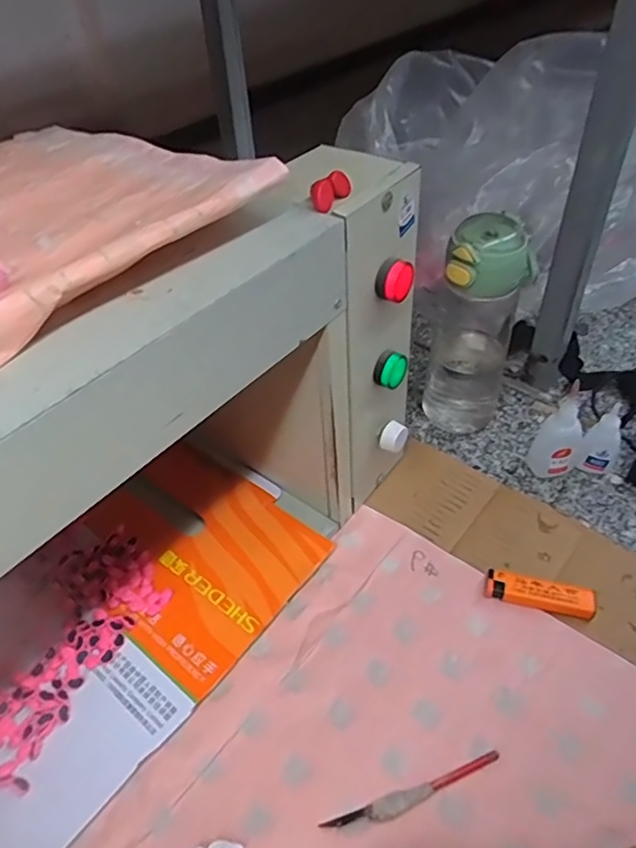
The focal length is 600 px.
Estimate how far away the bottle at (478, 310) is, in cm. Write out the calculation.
Edges: (500, 212), (460, 434)
True span across the view ≈ 21.8 cm
Span in pixels = √((500 - 460)² + (434 - 212)²) = 226 px
Distance from the camera = focal length · true span / span in pixels = 600 · 21.8 / 226 = 57.9 cm
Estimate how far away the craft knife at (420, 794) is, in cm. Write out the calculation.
Edges: (322, 828), (498, 752)
True span across the view ≈ 12.2 cm
Span in pixels = √((498 - 322)² + (828 - 752)²) = 192 px
Distance from the camera = focal length · true span / span in pixels = 600 · 12.2 / 192 = 38.1 cm
